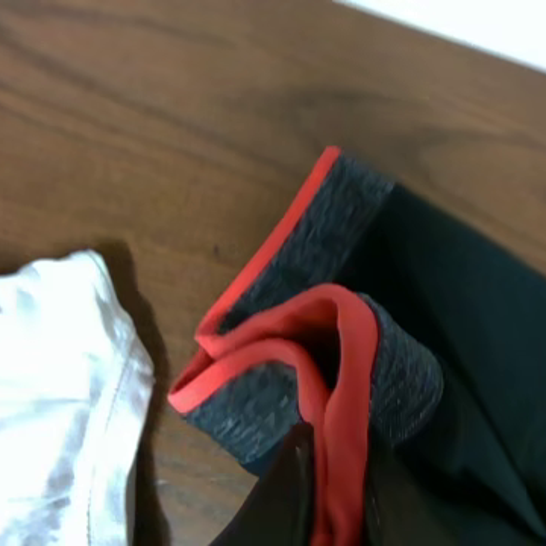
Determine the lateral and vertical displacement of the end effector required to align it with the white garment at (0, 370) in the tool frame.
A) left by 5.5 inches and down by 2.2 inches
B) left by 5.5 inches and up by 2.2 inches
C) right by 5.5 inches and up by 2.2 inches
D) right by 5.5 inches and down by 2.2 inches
A)
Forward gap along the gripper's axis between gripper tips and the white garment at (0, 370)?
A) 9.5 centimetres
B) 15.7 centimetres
A)
